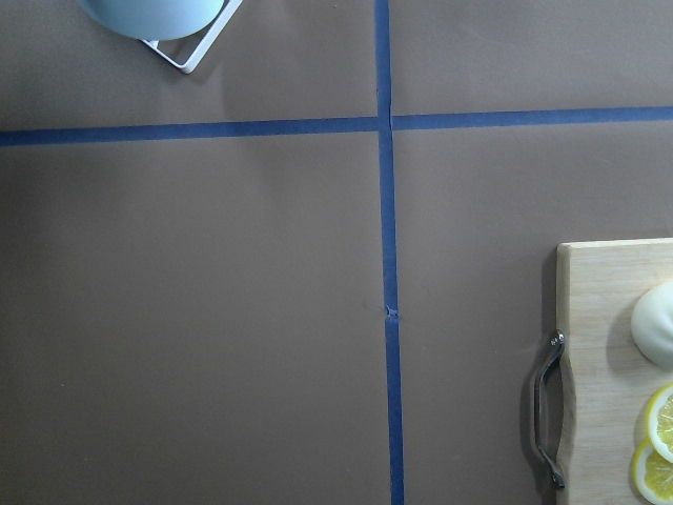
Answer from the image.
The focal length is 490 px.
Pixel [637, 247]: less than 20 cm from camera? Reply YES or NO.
NO
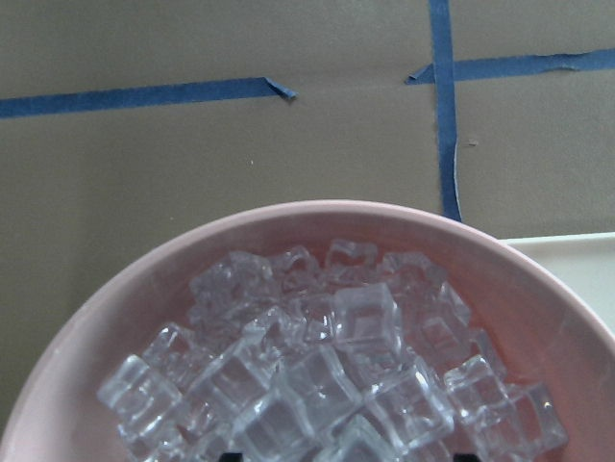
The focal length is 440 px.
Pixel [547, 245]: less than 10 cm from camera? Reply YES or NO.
NO
